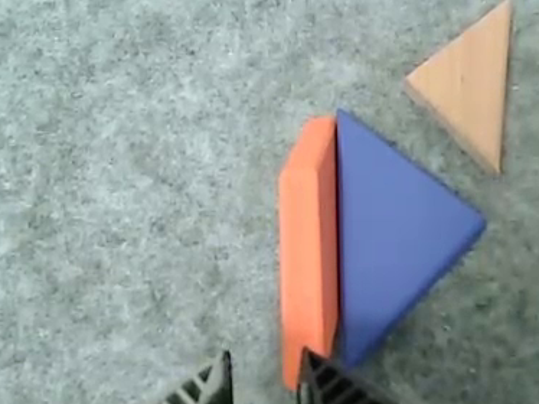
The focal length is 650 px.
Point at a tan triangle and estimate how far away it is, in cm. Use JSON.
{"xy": [471, 81], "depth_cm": 15.1}
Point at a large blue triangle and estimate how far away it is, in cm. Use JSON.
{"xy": [397, 225], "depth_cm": 14.4}
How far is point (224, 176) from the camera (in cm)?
16.9
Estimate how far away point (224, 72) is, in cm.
17.5
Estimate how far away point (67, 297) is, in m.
0.170
